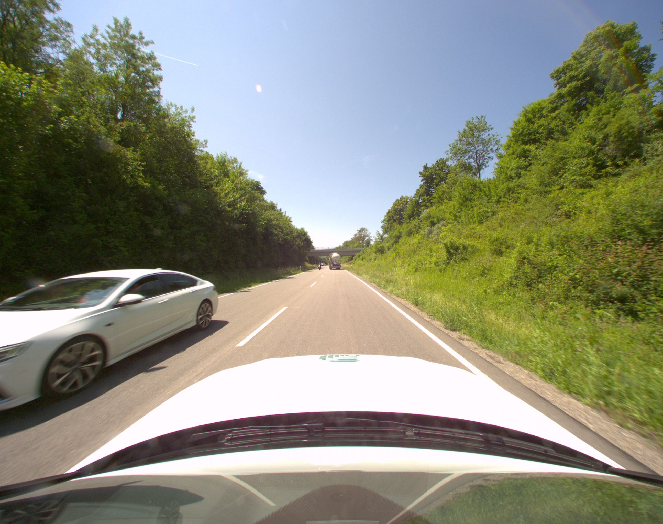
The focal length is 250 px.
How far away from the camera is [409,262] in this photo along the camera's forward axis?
26.0m

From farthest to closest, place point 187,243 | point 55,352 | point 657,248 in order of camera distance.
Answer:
1. point 187,243
2. point 657,248
3. point 55,352

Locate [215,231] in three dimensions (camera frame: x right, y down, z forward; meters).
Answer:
(-9.98, -2.41, 20.56)

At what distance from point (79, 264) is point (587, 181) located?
25.6 metres

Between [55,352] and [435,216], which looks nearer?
[55,352]

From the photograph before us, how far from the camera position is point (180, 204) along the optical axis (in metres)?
16.9

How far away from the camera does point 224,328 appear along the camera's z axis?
5.91 metres

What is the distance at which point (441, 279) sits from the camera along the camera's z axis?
53.2 ft

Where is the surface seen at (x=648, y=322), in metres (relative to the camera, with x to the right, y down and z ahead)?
(6.94, 1.36, 5.51)

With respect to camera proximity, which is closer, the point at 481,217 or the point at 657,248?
the point at 657,248

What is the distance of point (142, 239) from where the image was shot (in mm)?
13070

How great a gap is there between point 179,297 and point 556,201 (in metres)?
19.1

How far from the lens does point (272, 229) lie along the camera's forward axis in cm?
3597

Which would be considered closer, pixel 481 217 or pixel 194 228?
pixel 194 228

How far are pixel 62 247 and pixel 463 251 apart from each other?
69.3ft

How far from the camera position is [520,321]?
21.3 ft

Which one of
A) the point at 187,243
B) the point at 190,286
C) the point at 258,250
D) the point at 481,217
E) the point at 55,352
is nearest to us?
the point at 55,352

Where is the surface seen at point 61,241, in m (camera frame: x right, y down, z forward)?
(-10.56, -0.70, 9.52)

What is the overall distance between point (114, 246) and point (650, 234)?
1978cm

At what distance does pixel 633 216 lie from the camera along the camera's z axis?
24.2 feet

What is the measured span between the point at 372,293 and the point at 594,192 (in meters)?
12.6

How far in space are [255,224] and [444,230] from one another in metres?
21.3

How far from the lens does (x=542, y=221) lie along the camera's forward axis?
14.9 metres
